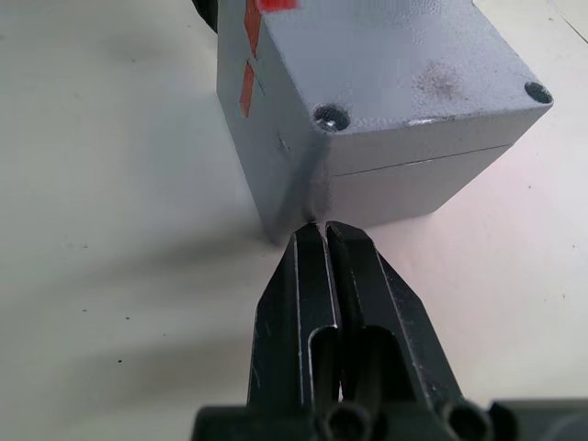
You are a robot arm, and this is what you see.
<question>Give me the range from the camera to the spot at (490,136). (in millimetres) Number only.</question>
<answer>92</answer>
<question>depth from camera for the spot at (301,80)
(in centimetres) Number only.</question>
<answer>7.6</answer>
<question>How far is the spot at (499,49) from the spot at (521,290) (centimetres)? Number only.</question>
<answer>8.0</answer>
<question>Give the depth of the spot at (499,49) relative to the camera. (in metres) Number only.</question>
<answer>0.097</answer>
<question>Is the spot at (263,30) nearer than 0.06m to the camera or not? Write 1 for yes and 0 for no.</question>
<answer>0</answer>
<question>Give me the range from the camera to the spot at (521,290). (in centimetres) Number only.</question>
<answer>12.4</answer>
